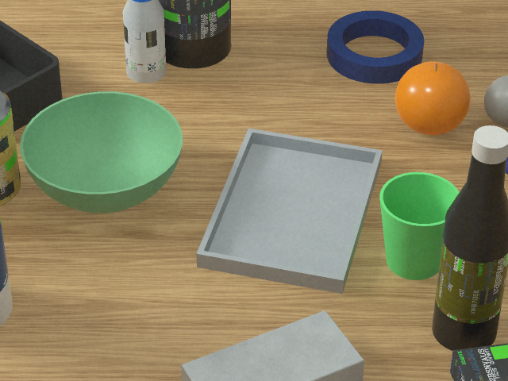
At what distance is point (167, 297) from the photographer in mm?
1402

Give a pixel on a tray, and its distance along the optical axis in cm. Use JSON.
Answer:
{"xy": [291, 210], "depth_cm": 149.1}

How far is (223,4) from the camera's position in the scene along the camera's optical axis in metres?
1.641

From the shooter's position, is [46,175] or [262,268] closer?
[262,268]

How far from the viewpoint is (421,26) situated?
174.2cm

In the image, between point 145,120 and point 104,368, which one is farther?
point 145,120

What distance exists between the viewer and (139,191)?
1437 millimetres

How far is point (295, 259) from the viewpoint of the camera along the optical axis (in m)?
1.438

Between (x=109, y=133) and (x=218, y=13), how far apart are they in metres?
0.197

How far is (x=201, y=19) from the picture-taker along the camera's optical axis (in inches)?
64.31

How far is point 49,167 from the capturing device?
151.8cm

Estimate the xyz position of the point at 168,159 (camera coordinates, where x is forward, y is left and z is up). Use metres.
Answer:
(1.511, 0.087, 0.031)

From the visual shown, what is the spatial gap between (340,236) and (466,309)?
0.191 metres

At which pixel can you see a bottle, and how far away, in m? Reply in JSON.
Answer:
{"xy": [475, 249], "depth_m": 1.265}

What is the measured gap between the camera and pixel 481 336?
133.8cm

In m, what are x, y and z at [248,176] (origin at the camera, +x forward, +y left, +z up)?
(1.531, 0.005, 0.014)

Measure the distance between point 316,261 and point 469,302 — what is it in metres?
0.186

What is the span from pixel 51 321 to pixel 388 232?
0.326 metres

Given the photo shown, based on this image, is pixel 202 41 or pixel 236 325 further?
pixel 202 41
